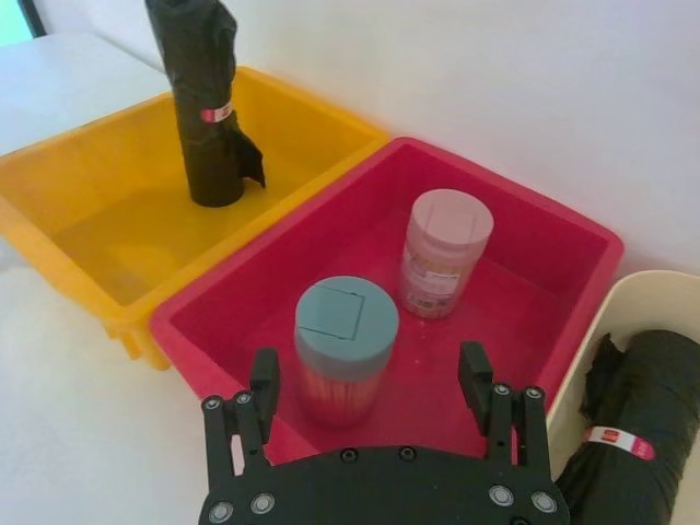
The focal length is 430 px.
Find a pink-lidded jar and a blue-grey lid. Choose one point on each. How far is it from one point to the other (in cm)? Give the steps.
Pink-lidded jar: pixel (451, 224), depth ≈ 25.5 cm
Blue-grey lid: pixel (346, 330), depth ≈ 19.9 cm
Difference in the image plane ≈ 8.2 cm
Depth difference = 25.5 - 19.9 = 5.6 cm
Straight-line distance = sqrt(difference in the image plane^2 + depth difference^2) = sqrt(8.2^2 + 5.6^2) = 9.9 cm
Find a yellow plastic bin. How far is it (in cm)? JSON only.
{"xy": [98, 210], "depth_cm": 35.1}
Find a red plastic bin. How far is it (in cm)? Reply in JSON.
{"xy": [543, 273], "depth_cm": 32.1}
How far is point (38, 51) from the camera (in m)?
0.52
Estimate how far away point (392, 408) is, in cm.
26.3
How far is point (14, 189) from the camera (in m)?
0.30
